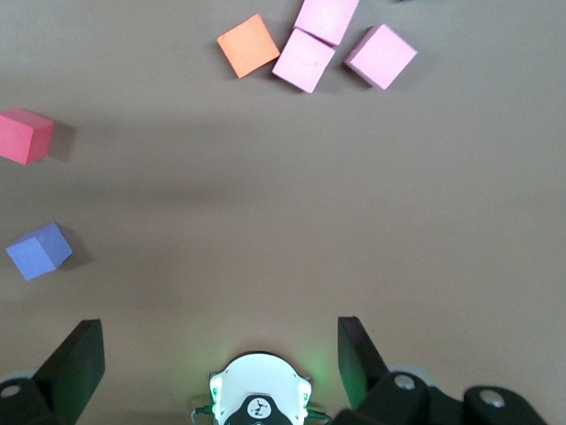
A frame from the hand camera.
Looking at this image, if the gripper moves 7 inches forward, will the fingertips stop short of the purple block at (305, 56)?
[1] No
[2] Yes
2
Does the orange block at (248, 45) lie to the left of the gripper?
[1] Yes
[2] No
2
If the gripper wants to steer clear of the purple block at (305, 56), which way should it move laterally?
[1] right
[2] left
2
